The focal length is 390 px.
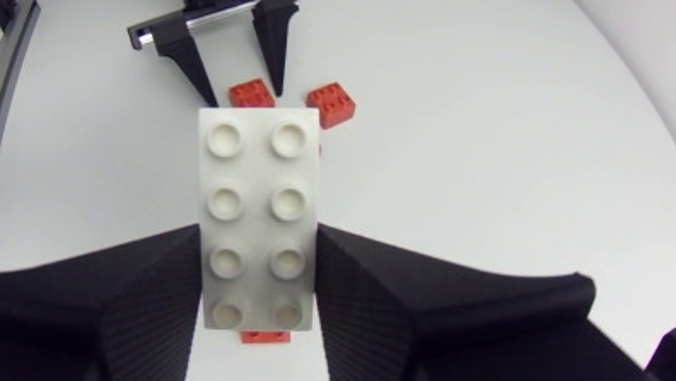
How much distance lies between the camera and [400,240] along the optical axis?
30.6cm

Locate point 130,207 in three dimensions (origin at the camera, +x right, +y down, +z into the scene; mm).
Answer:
(-162, 18, 278)

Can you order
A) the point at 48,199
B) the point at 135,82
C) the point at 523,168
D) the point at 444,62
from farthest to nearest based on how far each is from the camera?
the point at 444,62 → the point at 523,168 → the point at 135,82 → the point at 48,199

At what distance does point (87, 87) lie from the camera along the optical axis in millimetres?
321

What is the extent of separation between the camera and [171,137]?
313mm

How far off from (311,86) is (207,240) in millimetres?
284

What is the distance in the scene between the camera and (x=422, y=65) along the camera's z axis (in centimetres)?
40.1

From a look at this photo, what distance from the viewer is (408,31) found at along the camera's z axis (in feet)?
1.401

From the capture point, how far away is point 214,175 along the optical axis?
10.1 cm

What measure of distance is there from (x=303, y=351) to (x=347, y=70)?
10.43 inches

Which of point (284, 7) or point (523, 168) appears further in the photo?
point (523, 168)

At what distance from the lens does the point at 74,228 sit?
10.22 inches

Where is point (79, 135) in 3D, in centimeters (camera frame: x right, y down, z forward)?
(-23.5, -4.4, 29.6)

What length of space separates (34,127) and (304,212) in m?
0.343

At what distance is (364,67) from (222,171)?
31.6cm

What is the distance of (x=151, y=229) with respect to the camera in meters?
0.273

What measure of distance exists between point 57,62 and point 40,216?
19.2 cm

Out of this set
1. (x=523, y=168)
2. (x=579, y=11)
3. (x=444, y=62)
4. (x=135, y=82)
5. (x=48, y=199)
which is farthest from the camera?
(x=579, y=11)

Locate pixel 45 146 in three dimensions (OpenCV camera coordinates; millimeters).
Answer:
(-268, -33, 284)

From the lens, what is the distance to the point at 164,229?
0.906ft

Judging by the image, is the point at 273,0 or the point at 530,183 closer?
the point at 273,0

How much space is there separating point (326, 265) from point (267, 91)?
26.3cm
